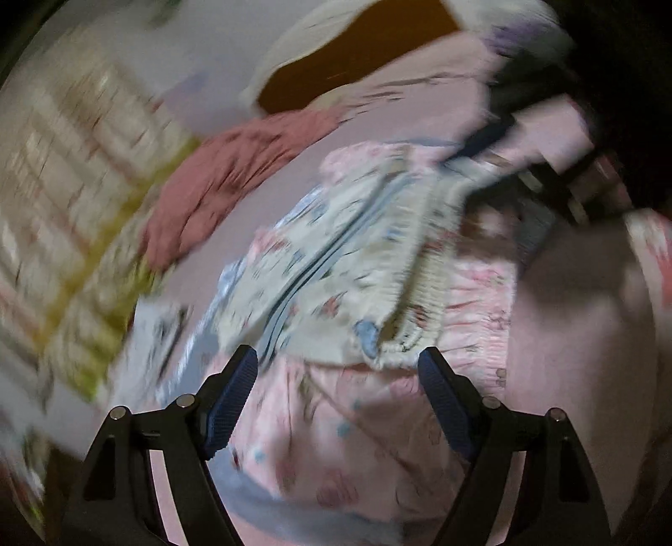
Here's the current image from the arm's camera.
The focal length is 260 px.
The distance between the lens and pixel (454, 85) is 18 in.
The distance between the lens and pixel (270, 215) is 22 in.
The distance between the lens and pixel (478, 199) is 4 in.
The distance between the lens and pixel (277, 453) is 6 in.
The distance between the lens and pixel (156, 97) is 37 in.
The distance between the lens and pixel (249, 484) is 6 in.
